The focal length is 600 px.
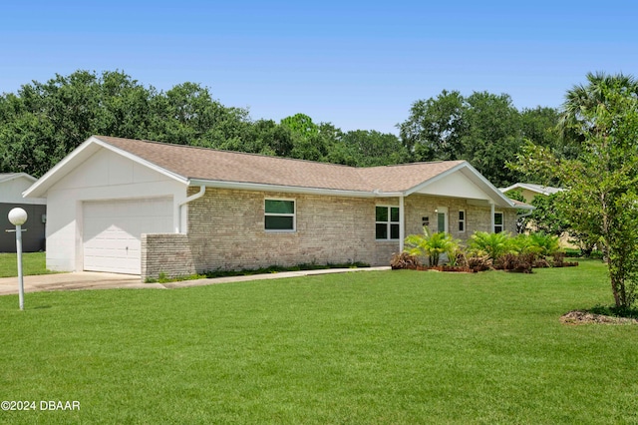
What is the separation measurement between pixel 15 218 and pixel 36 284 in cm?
492

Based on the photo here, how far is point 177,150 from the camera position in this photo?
20.4 m

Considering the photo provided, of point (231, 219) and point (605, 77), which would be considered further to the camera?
point (605, 77)

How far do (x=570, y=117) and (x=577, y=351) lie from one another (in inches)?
809

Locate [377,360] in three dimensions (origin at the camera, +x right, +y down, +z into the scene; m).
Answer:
(0.69, 1.76, 7.11)

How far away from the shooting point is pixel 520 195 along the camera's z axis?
35094 millimetres

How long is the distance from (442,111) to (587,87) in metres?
40.1

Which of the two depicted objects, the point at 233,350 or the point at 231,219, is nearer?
the point at 233,350

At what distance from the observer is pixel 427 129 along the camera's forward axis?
66625 millimetres

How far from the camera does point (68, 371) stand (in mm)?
6664

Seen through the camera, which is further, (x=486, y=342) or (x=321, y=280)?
(x=321, y=280)

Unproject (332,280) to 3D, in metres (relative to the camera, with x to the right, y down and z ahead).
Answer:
(0.37, 1.86, 16.28)

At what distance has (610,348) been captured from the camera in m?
7.82

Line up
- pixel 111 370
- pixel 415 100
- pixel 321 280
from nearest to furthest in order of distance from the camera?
1. pixel 111 370
2. pixel 321 280
3. pixel 415 100

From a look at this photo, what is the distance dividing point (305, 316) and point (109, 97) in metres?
39.4

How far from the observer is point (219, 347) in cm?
777

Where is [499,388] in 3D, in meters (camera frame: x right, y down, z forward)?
(1.83, 1.78, 6.05)

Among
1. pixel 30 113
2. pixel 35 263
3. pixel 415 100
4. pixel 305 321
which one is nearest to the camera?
pixel 305 321

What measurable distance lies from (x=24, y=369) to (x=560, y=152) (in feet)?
195

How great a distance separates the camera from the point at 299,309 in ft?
36.1

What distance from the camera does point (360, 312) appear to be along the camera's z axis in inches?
419

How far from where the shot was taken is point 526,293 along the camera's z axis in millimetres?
13648

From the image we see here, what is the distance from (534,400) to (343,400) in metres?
1.82
